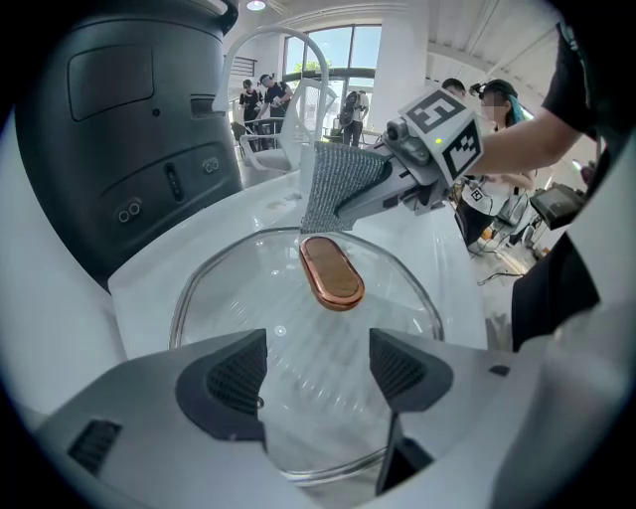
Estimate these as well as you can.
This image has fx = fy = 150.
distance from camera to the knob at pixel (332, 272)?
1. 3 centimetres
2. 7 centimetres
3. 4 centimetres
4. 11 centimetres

4. 11 centimetres

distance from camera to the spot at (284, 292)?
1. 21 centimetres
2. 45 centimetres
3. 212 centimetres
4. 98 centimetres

1. 21 centimetres

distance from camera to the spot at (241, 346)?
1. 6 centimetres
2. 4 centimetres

1. 6 centimetres

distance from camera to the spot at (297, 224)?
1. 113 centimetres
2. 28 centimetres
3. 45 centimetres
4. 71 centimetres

2. 28 centimetres

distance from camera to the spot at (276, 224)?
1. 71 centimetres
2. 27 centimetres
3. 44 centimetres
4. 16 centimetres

2. 27 centimetres

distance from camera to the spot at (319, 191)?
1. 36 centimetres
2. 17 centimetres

2. 17 centimetres

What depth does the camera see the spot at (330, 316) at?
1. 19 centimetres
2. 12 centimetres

1. 19 centimetres

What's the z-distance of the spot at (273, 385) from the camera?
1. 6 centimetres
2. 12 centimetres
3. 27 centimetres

2. 12 centimetres

